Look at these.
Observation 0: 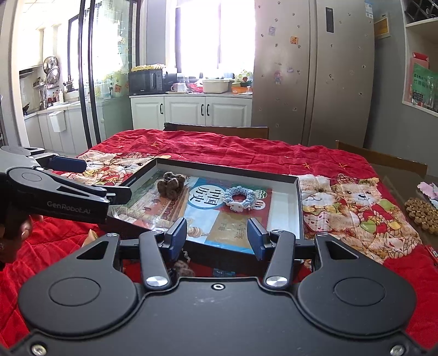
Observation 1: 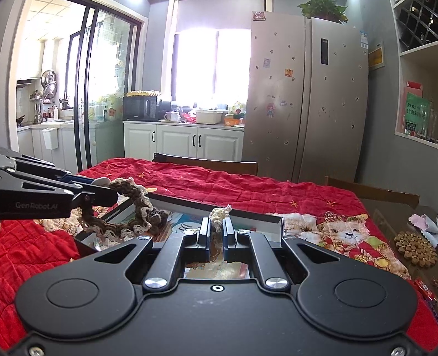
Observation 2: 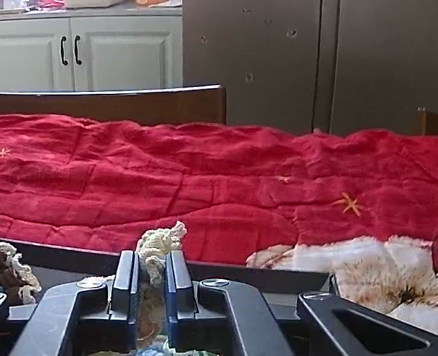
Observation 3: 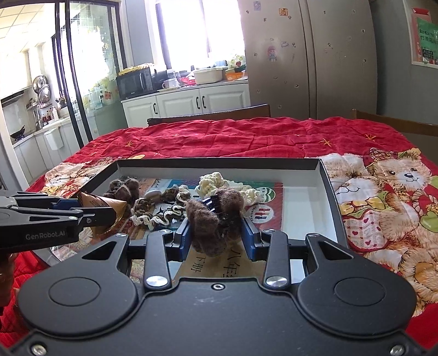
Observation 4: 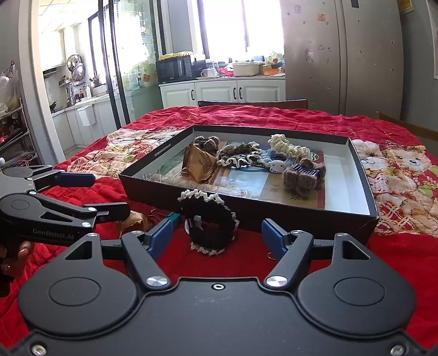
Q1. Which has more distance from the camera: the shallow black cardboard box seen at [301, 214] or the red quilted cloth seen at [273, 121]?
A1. the red quilted cloth

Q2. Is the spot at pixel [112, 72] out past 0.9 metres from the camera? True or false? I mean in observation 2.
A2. true

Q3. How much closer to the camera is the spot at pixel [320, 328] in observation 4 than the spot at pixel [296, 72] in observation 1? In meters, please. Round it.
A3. 1.18 metres

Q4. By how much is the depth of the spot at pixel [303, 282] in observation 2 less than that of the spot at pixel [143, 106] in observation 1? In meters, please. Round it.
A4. 1.71 metres

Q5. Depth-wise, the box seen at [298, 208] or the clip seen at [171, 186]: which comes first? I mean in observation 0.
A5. the box

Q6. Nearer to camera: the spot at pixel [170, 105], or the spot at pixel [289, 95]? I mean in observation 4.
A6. the spot at pixel [289, 95]

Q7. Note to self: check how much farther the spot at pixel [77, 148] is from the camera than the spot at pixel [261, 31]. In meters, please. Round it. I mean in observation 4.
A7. approx. 1.27 metres

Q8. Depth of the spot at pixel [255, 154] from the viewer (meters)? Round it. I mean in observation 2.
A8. approx. 0.46 metres

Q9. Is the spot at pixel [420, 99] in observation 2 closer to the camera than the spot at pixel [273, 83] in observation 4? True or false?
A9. true

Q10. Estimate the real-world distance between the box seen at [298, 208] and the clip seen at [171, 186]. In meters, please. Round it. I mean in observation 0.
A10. approx. 0.22 metres

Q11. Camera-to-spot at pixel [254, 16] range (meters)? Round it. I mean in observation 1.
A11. approx. 1.13 metres

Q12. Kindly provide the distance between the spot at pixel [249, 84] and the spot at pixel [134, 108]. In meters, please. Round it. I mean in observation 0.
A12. approx. 1.27 metres

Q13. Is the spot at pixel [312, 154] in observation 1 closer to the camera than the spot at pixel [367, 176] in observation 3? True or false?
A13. false

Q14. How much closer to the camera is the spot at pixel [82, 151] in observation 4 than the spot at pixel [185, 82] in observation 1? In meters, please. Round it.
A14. 1.77 metres

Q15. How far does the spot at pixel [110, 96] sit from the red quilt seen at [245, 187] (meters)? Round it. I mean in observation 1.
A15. approx. 2.07 metres

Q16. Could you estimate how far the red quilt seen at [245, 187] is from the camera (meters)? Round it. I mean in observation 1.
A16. approx. 0.61 metres

